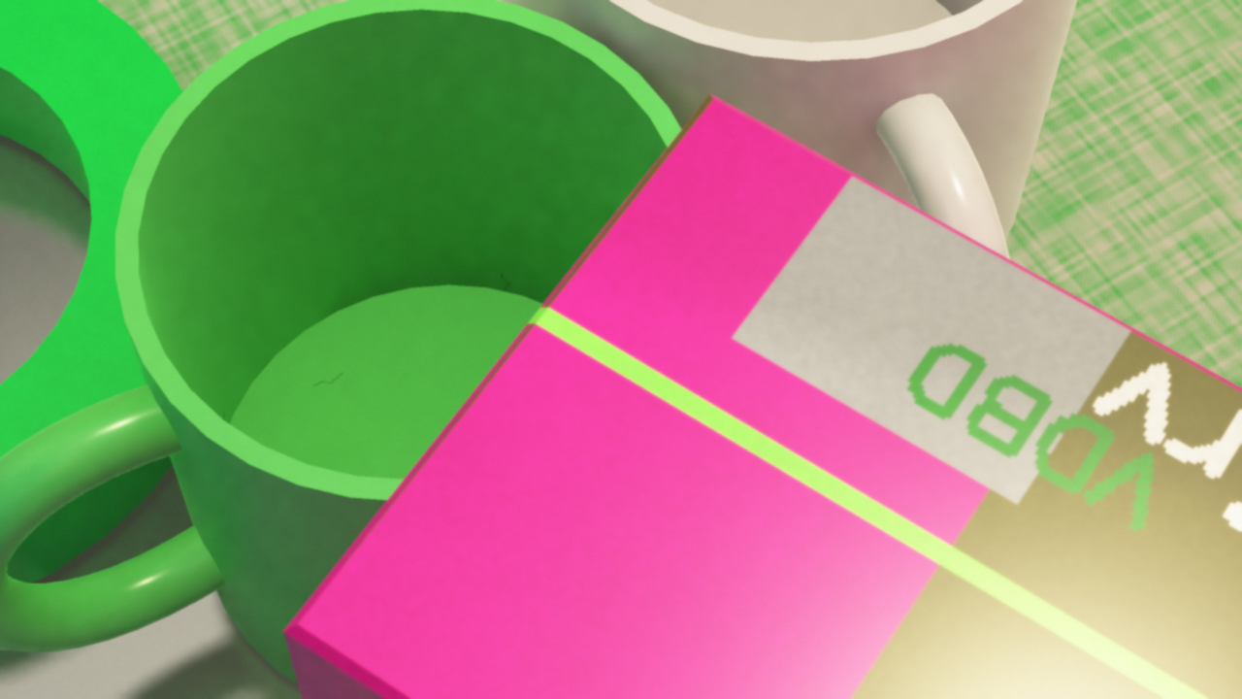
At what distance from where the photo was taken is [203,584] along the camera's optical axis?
0.363 metres

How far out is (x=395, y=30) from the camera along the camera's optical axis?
34.6cm

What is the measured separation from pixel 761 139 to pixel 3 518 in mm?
160

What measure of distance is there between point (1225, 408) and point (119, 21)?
0.872ft

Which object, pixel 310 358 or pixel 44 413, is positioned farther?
pixel 310 358

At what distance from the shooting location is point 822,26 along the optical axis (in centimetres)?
43.4

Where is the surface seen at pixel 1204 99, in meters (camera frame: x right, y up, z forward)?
(0.102, 0.044, 0.433)

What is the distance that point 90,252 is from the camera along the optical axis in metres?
0.387

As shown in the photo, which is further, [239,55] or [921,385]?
[239,55]

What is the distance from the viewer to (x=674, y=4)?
17.18 inches

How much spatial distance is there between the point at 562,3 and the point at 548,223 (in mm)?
48

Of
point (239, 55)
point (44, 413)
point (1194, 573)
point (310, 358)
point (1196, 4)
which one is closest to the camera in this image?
point (1194, 573)

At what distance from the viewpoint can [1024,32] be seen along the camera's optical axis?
0.344m

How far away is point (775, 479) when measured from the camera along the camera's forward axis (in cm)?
18.0

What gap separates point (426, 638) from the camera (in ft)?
0.569

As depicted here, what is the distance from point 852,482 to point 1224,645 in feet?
0.093

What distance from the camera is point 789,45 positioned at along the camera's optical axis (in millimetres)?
331

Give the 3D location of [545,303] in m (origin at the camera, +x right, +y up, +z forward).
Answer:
(-0.006, 0.003, 0.187)

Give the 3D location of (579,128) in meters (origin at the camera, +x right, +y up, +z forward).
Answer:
(-0.006, 0.032, 0.355)

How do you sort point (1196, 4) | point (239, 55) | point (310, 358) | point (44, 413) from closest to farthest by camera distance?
point (239, 55), point (44, 413), point (310, 358), point (1196, 4)

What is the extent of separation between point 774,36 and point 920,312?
0.252 metres

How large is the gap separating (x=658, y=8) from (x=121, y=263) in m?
0.079
